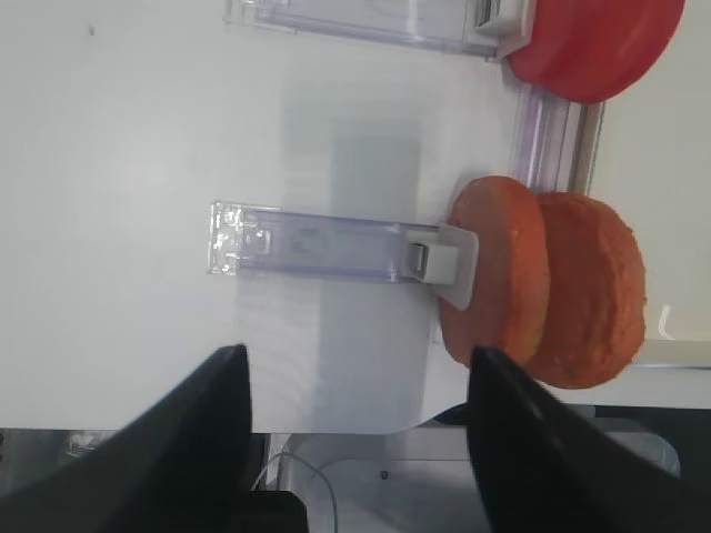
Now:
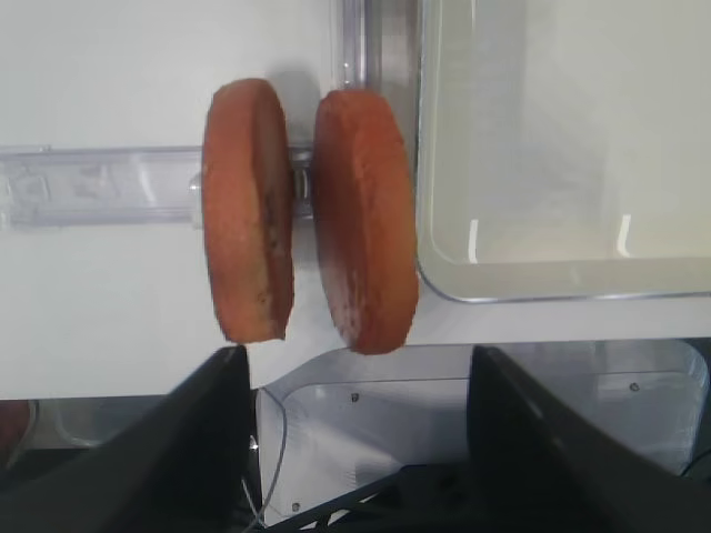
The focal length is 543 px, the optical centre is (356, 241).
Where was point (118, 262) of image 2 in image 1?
[311, 309]
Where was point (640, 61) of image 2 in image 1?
out of view
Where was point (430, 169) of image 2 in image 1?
hidden
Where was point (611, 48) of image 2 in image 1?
[698, 184]
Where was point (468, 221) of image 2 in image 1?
hidden
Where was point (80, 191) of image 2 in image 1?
[297, 246]
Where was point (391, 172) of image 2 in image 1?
[630, 250]
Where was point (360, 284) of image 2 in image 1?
[600, 329]
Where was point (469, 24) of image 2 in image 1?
[607, 155]
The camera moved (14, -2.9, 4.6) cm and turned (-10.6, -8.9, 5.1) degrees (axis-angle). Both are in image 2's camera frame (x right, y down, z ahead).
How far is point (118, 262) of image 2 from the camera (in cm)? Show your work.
Match in image 1: (311, 309)
Lens distortion: small
With the camera's turn undone = (311, 309) rotated by (10.6, 8.9, -5.1) degrees = (397, 208)
Disparity in x = 397 − 118 = 279 px
Pixels from centre = 397 − 356 = 41 px
Depth = (focal length × move right − pixels from centre × move ahead) ÷ disparity = (543 × 14 − 41 × 4.6) ÷ 279 = (7602 − 188.6) ÷ 279 = 7413.4 ÷ 279 = 26.6 cm
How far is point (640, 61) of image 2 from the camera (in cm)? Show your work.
Match in image 1: out of view, so can't triangulate
Depth by eye ≈ 24.3 cm
